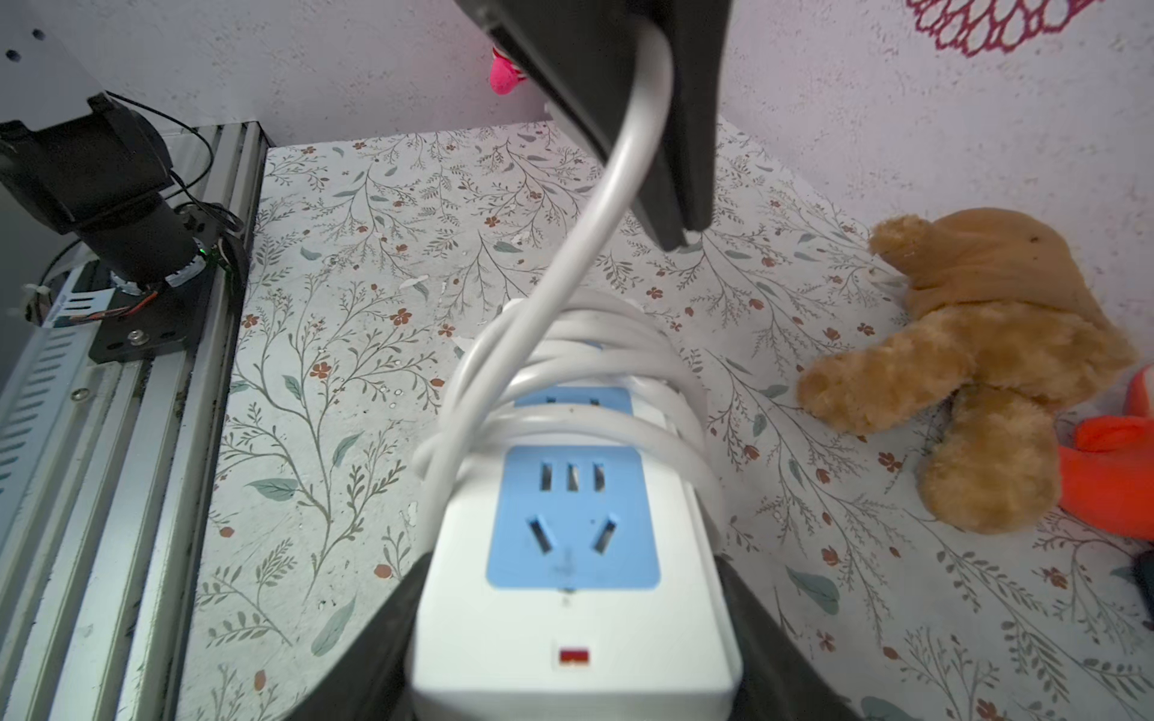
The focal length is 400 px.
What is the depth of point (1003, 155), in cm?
41.9
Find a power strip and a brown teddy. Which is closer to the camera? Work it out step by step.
Power strip: pixel (574, 617), depth ≈ 7.1 cm
Brown teddy: pixel (1011, 339), depth ≈ 28.3 cm
Compare the depths: 7.1 < 28.3
Closer to the camera: power strip
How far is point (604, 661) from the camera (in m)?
0.066
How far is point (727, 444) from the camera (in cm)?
32.2
